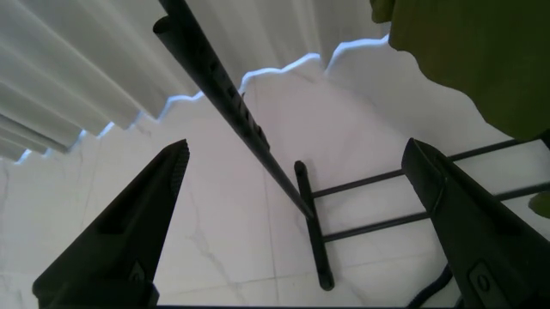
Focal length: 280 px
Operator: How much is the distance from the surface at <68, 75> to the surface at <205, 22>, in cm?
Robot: 57 centimeters.
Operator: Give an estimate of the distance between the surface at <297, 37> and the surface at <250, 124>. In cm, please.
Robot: 79 centimeters.
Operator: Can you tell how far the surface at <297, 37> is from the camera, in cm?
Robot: 107 centimeters.
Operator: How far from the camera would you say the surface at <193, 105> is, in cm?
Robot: 127 centimeters.
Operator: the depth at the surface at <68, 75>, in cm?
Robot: 104 centimeters.
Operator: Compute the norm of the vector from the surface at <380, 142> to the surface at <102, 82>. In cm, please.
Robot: 108 centimeters.
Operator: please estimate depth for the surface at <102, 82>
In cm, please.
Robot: 110 centimeters.
